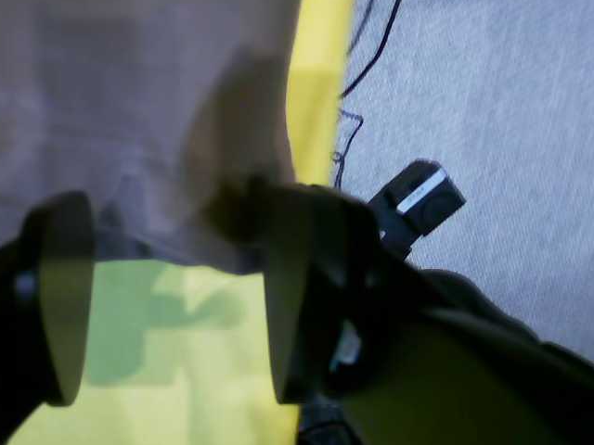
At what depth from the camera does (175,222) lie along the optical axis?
0.472 feet

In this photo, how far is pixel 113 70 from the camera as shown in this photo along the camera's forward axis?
0.459 ft

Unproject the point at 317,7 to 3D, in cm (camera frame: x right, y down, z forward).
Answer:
(0.5, -6.2, 15.4)

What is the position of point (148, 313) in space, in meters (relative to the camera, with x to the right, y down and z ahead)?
(-0.049, 0.030, 0.161)

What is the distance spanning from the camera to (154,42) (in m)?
0.141

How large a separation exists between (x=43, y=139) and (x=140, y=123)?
0.030m

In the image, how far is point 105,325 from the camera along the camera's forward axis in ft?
0.521

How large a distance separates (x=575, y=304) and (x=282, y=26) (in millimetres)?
1156

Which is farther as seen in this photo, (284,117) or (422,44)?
(422,44)

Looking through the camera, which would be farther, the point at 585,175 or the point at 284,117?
the point at 585,175

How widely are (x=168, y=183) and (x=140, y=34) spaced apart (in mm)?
42

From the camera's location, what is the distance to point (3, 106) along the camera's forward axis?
13.6 centimetres

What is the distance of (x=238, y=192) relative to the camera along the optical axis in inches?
5.94

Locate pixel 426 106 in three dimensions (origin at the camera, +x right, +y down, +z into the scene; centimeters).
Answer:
(21.5, -20.1, 95.9)

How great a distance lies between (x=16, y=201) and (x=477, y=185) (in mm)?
978

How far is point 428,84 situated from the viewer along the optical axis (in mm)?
947

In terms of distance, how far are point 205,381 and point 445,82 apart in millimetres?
877

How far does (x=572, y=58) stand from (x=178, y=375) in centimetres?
100.7

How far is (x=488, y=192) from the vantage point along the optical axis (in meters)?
1.038

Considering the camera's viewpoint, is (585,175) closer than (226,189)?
No

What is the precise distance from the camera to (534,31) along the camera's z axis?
955 millimetres
